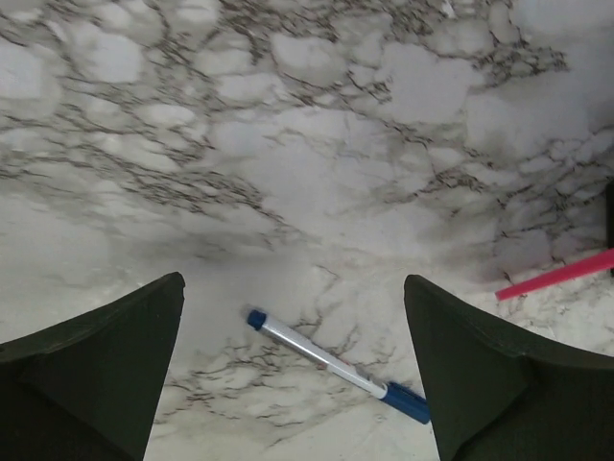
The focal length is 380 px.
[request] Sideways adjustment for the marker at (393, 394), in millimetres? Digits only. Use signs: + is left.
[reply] -60
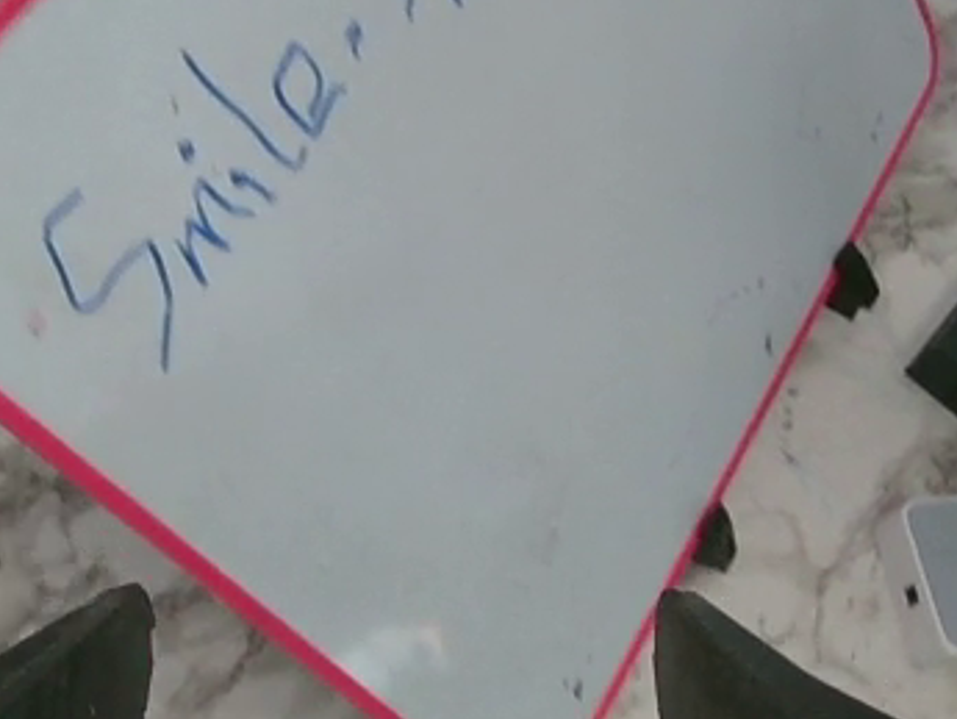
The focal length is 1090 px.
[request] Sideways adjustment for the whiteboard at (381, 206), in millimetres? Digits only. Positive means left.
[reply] +13
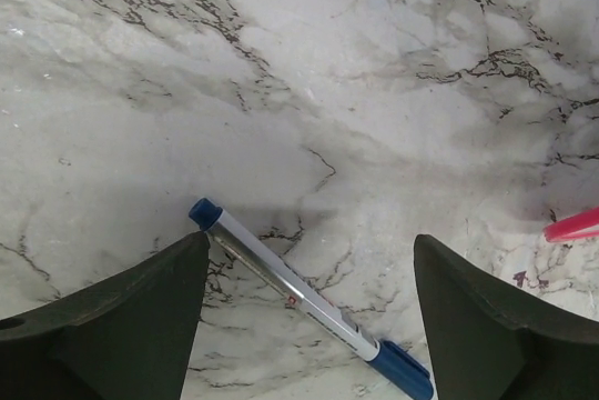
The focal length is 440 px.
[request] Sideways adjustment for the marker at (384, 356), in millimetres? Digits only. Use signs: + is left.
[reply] -31
